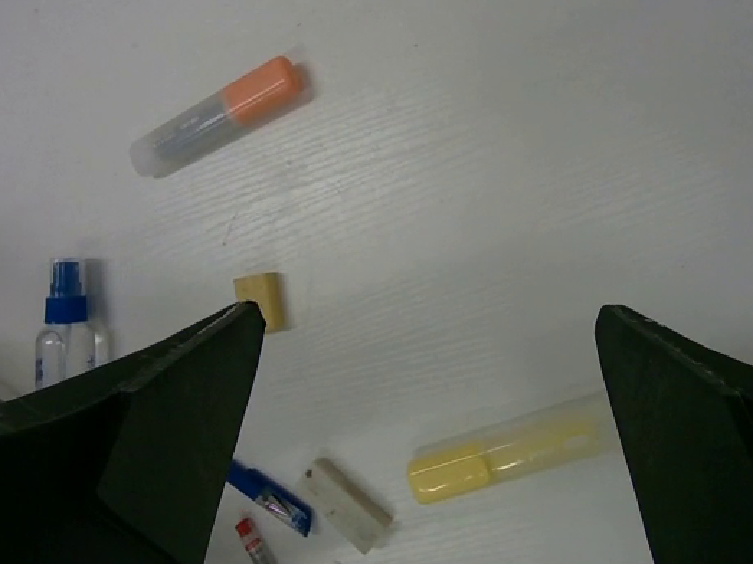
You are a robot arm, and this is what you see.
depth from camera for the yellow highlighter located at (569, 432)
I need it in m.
0.277 m

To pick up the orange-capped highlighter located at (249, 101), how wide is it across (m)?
0.027 m

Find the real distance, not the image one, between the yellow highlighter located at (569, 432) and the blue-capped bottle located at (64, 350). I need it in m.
0.295 m

